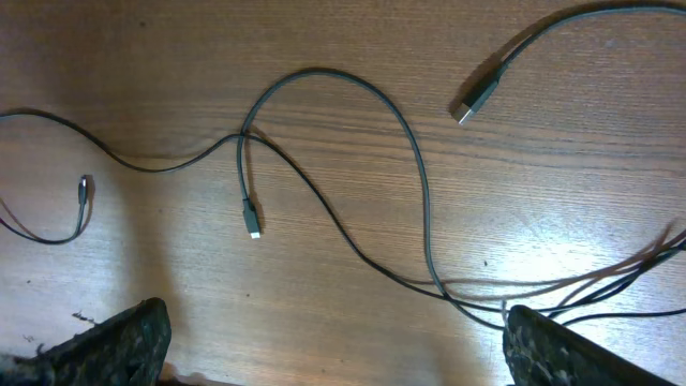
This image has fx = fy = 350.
Operator: Along the direction of approach, how far does the small plug @ (251, 218) lie ahead of the tips? Tell me briefly.
Robot: Close to 21.4 cm.
Operator: Would the gripper have to move left or right to meet the small plug @ (251, 218)? Tell me briefly.
Robot: Hmm, left.
